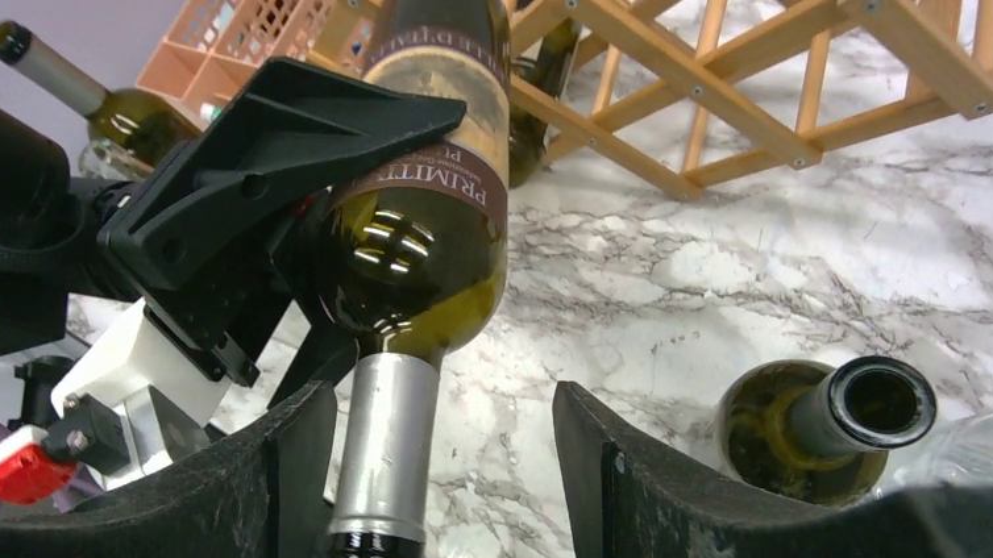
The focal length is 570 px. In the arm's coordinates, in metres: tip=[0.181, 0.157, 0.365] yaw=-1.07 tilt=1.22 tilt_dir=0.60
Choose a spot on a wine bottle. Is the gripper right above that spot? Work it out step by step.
Wine bottle: at (132, 117)
Spot straight below the gripper: (583, 478)
Gap right in the image ≈ -0.318 m
Gap up in the image ≈ 0.275 m
Image right, in the arm's axes = (cos(yaw), sin(yaw)) = (cos(-1.07), sin(-1.07)) = (0.480, -0.877)
Image up, in the arm's axes = (-sin(yaw), cos(yaw)) = (0.877, 0.480)
Move = gap right · image right + gap up · image up = -0.318 · (0.480, -0.877) + 0.275 · (0.877, 0.480) = (0.089, 0.411) m
Target = tip + move = (0.181, 0.157) + (0.089, 0.411) = (0.270, 0.568) m
Length of the move = √(0.089² + 0.411²) = 0.421 m
Lined up (within 0.02 m)? 0.421 ≥ 0.02, so no
